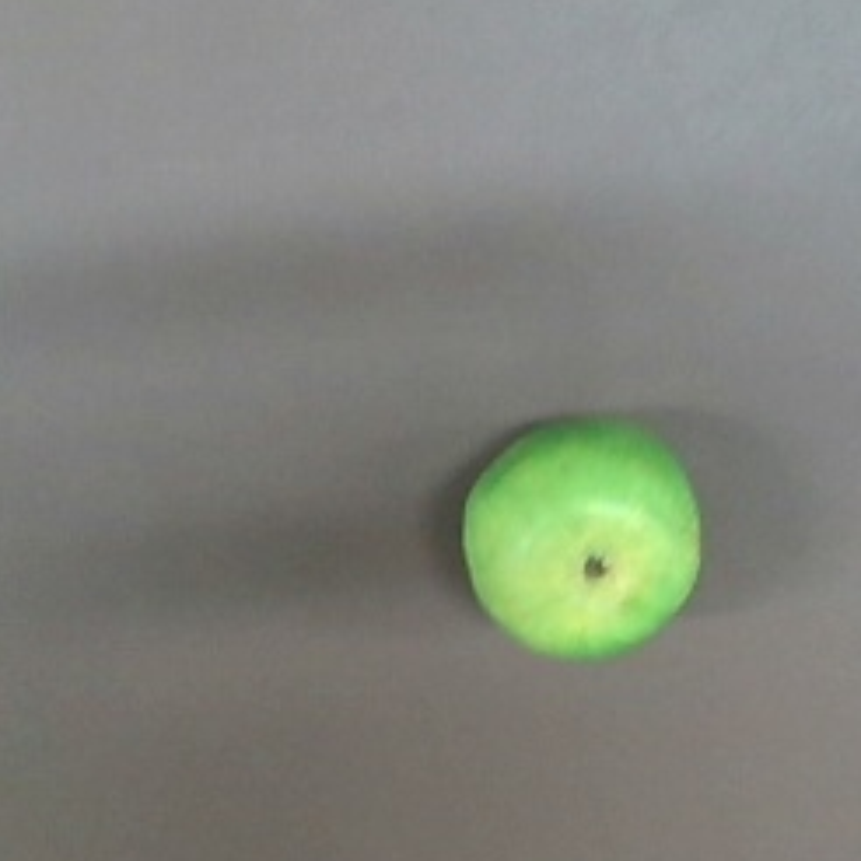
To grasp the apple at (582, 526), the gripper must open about 75 millimeters.
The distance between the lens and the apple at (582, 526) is 417 millimeters.
